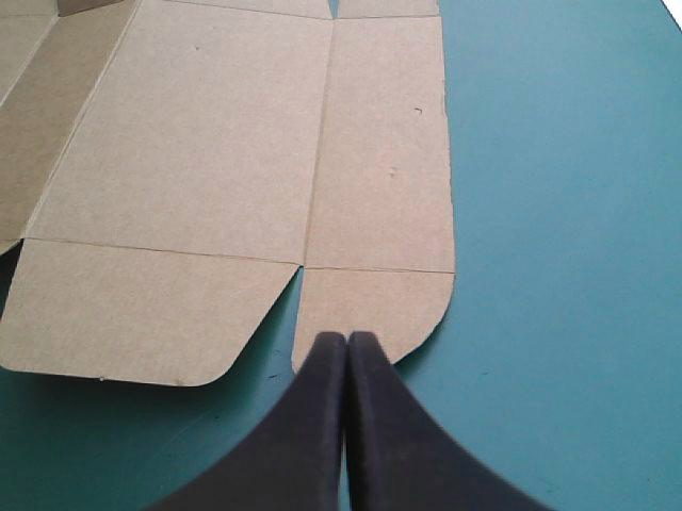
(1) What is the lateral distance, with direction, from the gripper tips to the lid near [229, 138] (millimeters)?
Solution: Left 89 millimeters
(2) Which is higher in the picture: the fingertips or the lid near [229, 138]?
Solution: The lid near [229, 138]
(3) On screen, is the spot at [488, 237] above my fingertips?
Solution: Yes
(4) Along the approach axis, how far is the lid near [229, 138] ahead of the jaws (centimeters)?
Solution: 31.2 centimeters
